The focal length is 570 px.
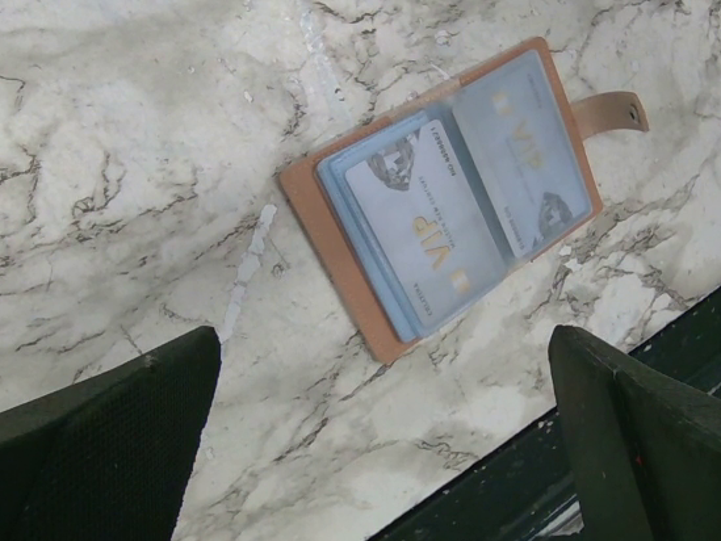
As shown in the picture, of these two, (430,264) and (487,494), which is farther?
(487,494)

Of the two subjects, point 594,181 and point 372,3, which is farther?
point 594,181

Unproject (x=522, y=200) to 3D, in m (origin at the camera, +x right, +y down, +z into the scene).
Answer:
(0.084, -0.036, 0.287)

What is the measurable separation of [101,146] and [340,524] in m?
0.204

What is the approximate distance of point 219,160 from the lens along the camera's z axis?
24.1cm

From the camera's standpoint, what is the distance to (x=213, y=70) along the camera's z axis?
23.6cm

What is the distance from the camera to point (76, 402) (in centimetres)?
9.6

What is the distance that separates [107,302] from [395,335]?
4.95 inches

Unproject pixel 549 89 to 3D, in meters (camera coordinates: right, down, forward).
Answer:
(0.098, -0.094, 0.286)

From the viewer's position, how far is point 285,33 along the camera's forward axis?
0.244 m

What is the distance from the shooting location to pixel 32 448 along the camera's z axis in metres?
0.079

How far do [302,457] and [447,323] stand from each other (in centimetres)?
9.4

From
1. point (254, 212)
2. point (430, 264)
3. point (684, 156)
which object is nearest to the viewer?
point (254, 212)

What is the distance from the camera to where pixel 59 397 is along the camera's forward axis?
10.0 centimetres

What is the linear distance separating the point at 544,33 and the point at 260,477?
0.865 ft

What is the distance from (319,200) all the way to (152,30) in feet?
0.301

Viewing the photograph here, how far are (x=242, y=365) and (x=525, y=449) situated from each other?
0.572ft

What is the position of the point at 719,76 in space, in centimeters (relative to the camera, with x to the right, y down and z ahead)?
(23.2, -12.6, 34.5)

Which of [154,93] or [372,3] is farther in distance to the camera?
[372,3]

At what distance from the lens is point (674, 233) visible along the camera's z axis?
1.139 ft

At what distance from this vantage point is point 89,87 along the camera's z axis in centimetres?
22.1

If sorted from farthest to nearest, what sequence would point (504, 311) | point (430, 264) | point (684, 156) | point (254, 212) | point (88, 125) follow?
point (684, 156) > point (504, 311) > point (430, 264) > point (254, 212) > point (88, 125)

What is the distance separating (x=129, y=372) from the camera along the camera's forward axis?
11.1 cm
